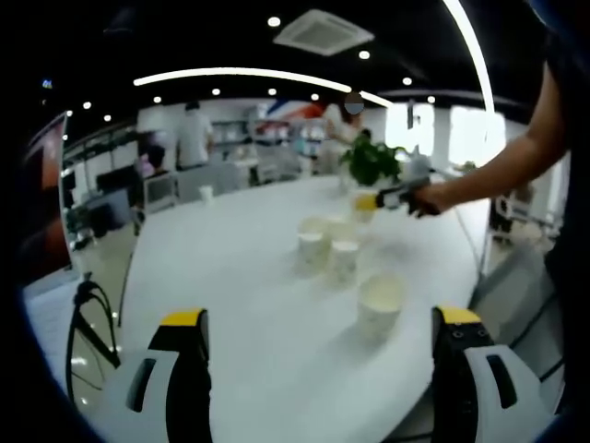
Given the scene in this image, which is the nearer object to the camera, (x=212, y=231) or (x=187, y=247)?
(x=187, y=247)

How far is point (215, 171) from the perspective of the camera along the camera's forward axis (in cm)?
122.5

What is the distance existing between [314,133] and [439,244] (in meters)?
5.676

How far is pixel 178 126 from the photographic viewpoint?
1.741 metres

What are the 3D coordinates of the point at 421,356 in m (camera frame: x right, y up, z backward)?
(0.158, -0.191, -0.211)

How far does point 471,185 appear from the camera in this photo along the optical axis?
32.8cm

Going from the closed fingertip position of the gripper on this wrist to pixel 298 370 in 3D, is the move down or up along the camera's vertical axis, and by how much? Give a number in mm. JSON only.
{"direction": "down", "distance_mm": 142}

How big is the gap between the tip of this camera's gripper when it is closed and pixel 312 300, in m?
0.234

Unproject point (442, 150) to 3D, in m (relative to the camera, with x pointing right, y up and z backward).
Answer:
(3.365, 2.009, -4.119)

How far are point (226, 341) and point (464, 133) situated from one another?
5671 millimetres

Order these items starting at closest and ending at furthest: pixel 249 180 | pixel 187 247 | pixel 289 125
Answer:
pixel 187 247, pixel 249 180, pixel 289 125

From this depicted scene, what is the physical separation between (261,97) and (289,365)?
593.5 cm

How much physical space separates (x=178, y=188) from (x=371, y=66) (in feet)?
14.614

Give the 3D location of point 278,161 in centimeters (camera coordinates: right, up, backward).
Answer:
(-57.4, 104.4, -300.5)

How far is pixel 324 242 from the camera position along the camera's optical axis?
0.390 meters

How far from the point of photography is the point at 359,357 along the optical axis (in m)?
0.229

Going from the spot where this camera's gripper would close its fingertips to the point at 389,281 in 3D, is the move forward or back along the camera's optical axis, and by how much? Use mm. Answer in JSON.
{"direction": "forward", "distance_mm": 134}

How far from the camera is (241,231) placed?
61.3 centimetres

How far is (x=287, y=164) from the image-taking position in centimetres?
305.9

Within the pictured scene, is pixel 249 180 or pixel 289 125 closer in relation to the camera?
pixel 249 180

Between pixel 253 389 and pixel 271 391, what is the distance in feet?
0.081

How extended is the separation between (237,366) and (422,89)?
219.08 inches

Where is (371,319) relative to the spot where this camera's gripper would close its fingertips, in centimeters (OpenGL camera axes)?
(7.7, -7.0, -10.4)

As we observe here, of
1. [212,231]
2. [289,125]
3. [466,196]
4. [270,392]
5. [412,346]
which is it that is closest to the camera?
[270,392]

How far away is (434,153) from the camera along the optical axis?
14.111 feet

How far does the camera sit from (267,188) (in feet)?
3.902
